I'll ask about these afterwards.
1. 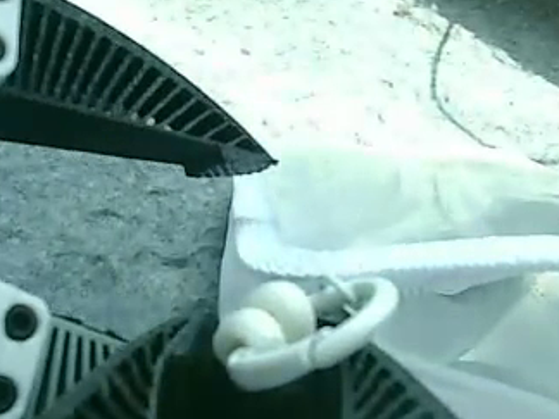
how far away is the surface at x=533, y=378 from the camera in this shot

about 27.1cm

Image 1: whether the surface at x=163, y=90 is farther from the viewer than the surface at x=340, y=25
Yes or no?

no

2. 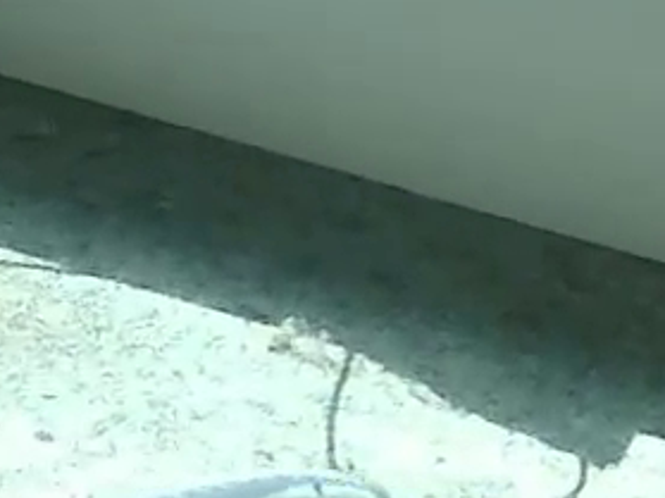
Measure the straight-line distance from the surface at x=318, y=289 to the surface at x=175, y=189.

about 9.1cm

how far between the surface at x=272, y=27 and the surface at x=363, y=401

about 17.8cm

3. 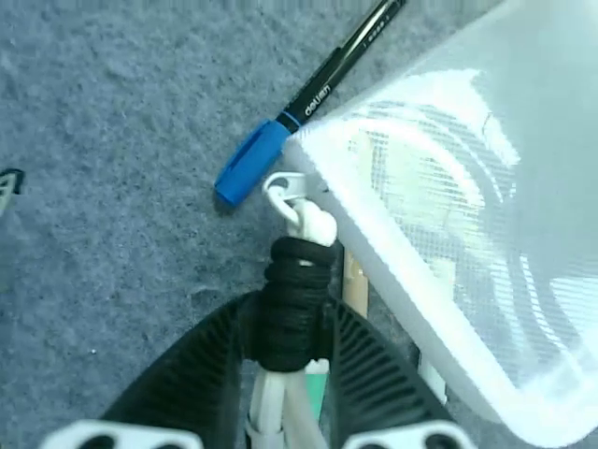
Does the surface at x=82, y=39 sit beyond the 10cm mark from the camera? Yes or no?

yes

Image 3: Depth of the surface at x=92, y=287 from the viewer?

about 18.6cm

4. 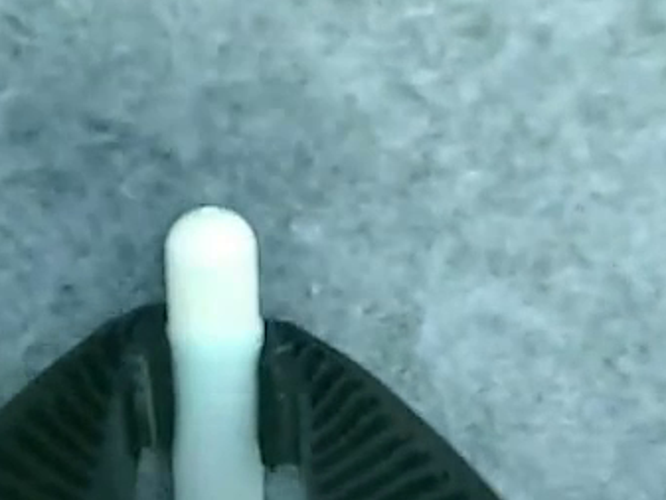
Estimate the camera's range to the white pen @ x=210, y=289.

about 10.7cm

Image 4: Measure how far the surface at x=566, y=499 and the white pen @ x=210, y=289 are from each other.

about 6.1cm

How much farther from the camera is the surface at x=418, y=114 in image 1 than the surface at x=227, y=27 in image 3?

17.8cm

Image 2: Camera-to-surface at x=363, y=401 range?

about 39.5cm

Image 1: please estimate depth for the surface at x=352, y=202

about 31.7cm

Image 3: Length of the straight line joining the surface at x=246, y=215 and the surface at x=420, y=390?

about 11.8cm

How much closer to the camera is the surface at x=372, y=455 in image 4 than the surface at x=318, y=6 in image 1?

31.1cm

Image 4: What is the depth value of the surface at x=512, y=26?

about 10.1cm

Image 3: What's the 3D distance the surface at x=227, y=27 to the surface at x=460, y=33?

about 10.2cm

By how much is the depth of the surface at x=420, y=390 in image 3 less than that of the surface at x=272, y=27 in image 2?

39.7cm

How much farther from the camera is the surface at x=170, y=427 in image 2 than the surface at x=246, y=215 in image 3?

19.2cm

